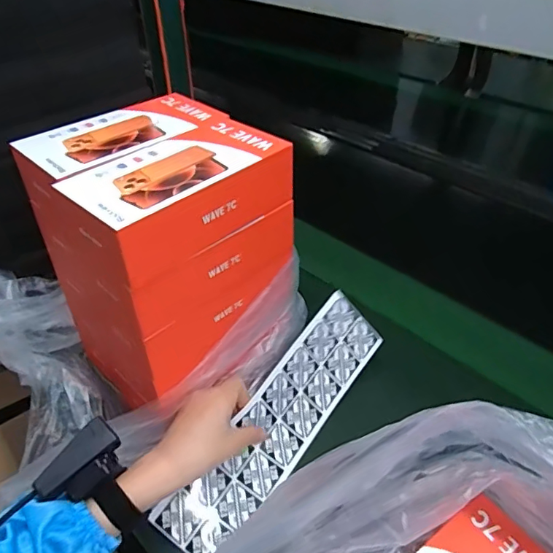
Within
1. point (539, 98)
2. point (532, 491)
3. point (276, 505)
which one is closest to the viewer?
point (532, 491)

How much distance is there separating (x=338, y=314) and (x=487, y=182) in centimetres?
68.1

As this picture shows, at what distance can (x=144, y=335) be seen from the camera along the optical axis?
0.403 metres

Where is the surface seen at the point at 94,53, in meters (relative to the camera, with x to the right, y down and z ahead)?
(-0.222, -0.272, 0.590)

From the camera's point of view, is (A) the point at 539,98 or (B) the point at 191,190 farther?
(A) the point at 539,98

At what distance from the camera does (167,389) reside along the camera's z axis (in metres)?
0.454

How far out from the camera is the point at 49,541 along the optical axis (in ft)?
1.166

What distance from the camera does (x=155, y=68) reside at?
0.657 meters

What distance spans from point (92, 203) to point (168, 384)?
184 mm

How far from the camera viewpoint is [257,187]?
41.4cm

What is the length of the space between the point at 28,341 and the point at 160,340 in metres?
0.273

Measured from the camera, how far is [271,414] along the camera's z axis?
51.4cm

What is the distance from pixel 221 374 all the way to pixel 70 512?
0.182 m

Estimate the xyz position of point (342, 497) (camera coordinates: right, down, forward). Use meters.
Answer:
(0.050, 0.168, 0.369)

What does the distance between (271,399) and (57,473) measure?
0.214 metres

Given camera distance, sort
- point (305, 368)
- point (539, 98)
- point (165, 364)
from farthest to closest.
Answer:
point (539, 98) > point (305, 368) > point (165, 364)

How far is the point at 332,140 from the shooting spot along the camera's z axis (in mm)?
1170

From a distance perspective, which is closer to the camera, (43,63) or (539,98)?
(43,63)

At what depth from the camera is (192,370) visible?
46.5 cm

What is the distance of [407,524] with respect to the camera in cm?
35.4

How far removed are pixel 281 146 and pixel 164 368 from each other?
226mm

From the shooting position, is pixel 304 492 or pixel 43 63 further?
pixel 43 63

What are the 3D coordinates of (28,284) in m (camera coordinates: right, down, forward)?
(-0.321, 0.010, 0.626)
